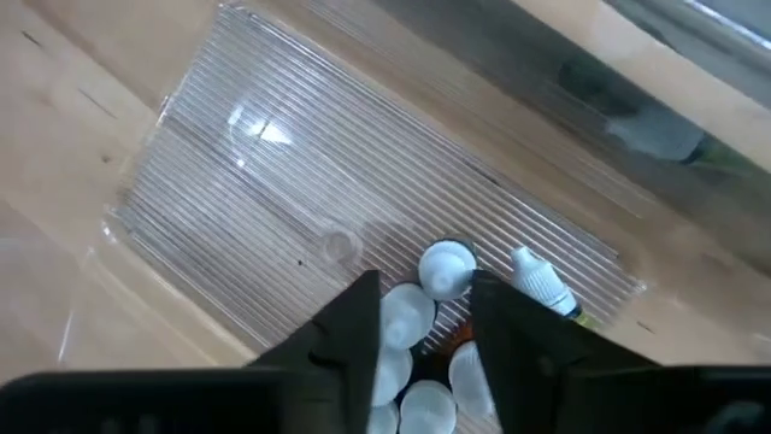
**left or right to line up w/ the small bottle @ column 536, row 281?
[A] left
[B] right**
[B]

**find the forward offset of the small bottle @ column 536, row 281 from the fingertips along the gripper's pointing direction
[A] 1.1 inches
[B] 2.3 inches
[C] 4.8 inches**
[A]

